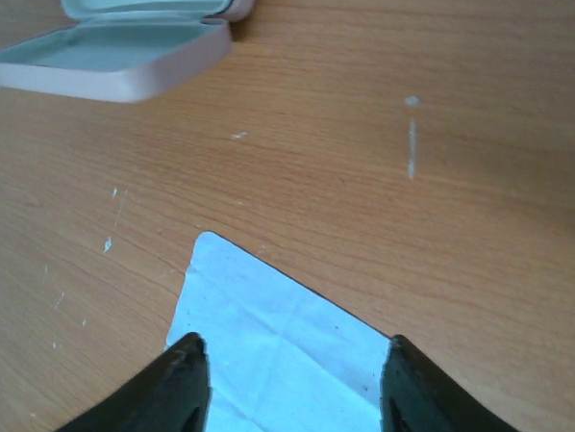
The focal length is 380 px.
1. how much do we translate the arm in the plane normal to the approach direction to target the case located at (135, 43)
Tell me briefly.
Roughly 0.091 m left and 0.064 m up.
2. How far from the tips of my gripper is the light blue cloth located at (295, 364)? Tell me briefly.
I'd put it at 0.099 m.
3. Is the gripper going to be short of the case even after moving 0.3 m in the direction it points? Return a boolean.
false
